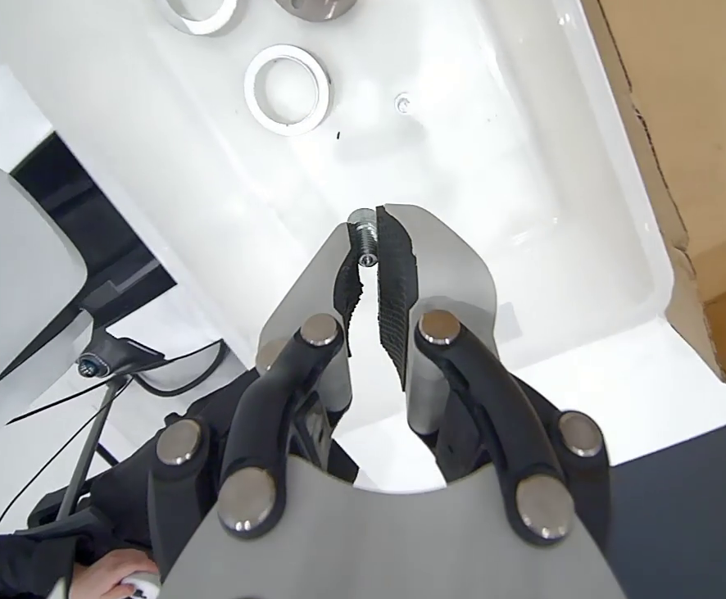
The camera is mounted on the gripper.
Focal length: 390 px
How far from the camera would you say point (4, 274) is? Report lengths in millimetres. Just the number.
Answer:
314
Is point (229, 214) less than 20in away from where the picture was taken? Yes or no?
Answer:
Yes
